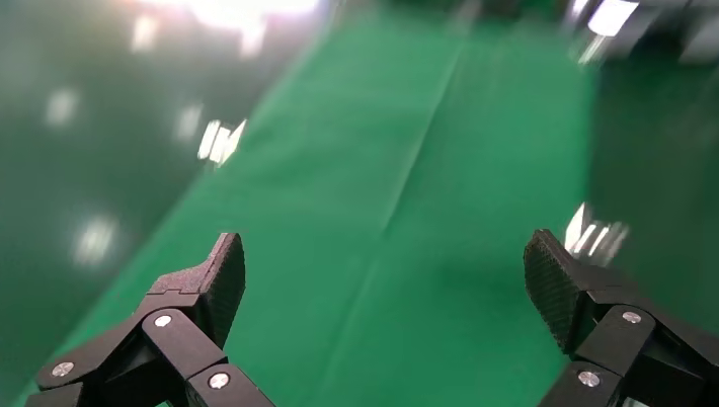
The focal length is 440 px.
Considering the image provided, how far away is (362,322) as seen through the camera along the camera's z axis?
508 mm

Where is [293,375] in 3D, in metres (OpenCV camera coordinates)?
(-0.073, 0.188, 0.474)

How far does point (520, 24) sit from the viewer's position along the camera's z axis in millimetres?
822

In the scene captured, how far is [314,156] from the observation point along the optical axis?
2.144ft

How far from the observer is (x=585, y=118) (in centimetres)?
67.2

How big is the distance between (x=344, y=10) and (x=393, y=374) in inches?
27.01

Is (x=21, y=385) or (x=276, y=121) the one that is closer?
(x=21, y=385)

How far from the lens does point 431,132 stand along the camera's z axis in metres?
0.675

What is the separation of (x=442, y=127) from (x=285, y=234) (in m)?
0.292

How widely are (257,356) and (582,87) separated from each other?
24.90 inches

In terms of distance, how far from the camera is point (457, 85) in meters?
0.733

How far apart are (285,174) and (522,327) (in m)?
0.371

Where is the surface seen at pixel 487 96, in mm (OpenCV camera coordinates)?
(205, -171, 714)

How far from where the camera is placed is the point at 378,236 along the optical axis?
1.878ft

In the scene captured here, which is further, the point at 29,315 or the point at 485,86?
the point at 485,86

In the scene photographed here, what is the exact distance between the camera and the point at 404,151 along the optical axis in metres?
0.654

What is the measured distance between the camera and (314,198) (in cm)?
60.8

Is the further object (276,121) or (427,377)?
(276,121)

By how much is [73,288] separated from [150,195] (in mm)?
154

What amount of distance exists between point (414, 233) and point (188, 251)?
293 mm

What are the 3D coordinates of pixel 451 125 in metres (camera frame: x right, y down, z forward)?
(0.140, -0.120, 0.681)
